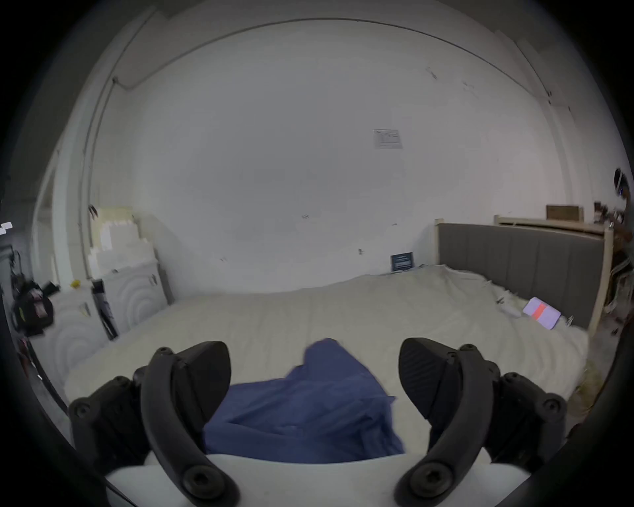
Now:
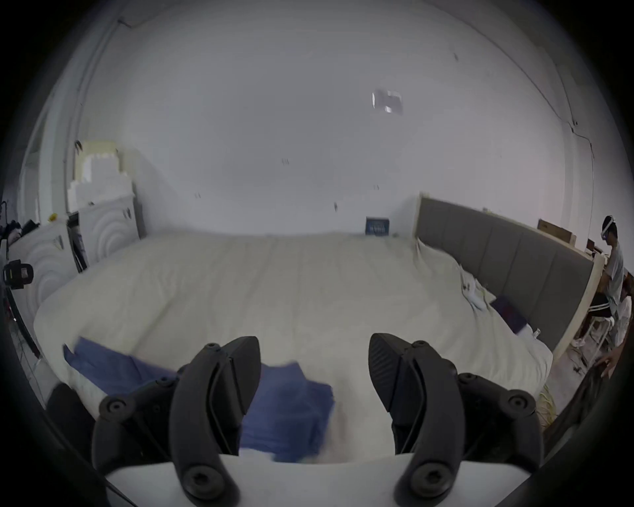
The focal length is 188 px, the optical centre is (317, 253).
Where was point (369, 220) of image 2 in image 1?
[393, 257]
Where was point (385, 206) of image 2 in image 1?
[406, 240]
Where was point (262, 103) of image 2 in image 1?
[272, 162]
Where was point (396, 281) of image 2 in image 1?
[436, 312]
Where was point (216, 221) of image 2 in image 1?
[245, 282]
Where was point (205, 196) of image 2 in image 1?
[231, 258]
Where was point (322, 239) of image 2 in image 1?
[354, 285]
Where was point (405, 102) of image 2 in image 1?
[401, 134]
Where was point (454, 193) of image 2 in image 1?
[465, 210]
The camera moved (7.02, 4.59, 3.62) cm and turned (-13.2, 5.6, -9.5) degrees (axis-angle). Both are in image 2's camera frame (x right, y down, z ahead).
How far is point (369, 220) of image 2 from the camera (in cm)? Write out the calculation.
Match in image 1: (393, 257)
Lens distortion: small
Corrected for the turn = (393, 257) rotated by (13.2, -5.6, 9.5) degrees = (375, 225)
Disparity in x = 375 - 369 = 6 px, too small to triangulate
Depth ≈ 127.7 cm
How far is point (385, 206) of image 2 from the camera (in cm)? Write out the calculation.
Match in image 1: (406, 240)
Lens distortion: too large to triangulate
Depth ≈ 124.7 cm
